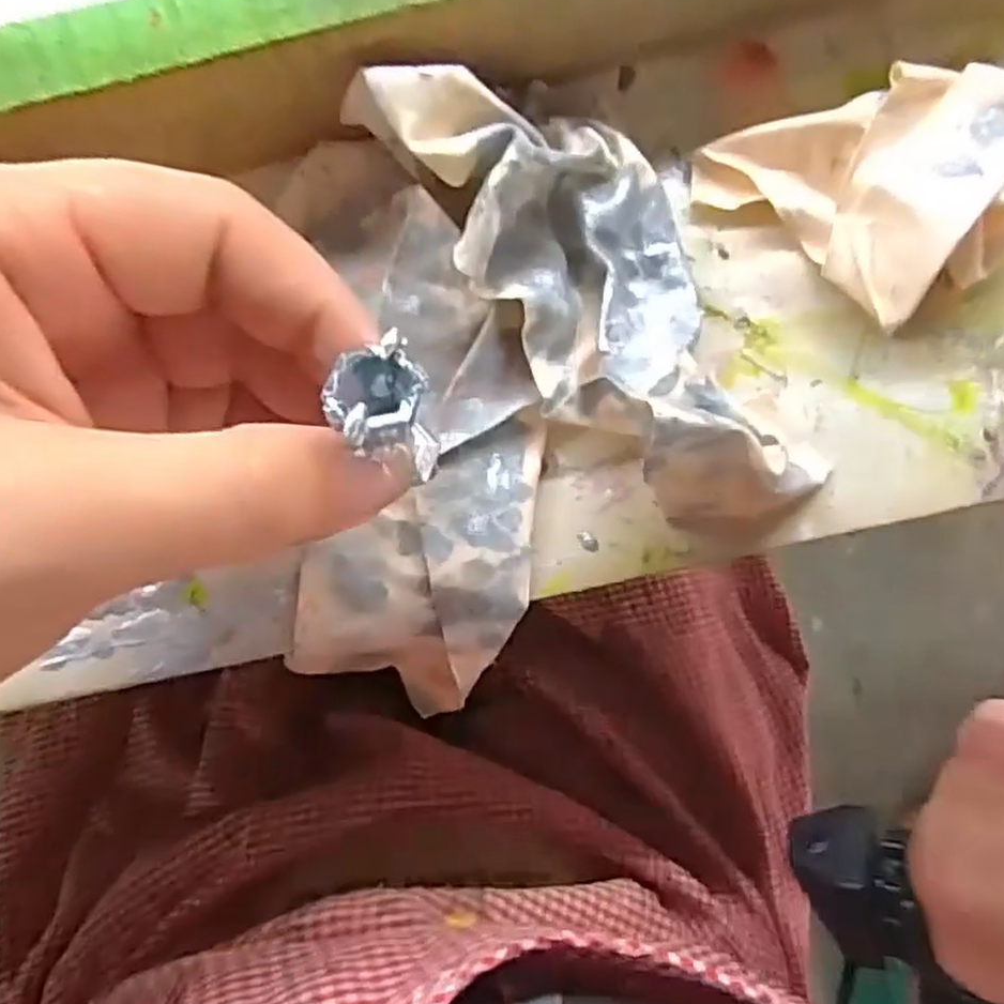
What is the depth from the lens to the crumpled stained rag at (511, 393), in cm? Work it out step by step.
Opposite edges: (449, 64), (449, 713)
Actual span across the line of sight ≈ 16.2 cm
Apparent span = 713 - 64 = 649 px
Focal length ≈ 800 px
Distance from the camera = focal length × actual span / apparent span = 800 × 16.2 / 649 = 20.0 cm
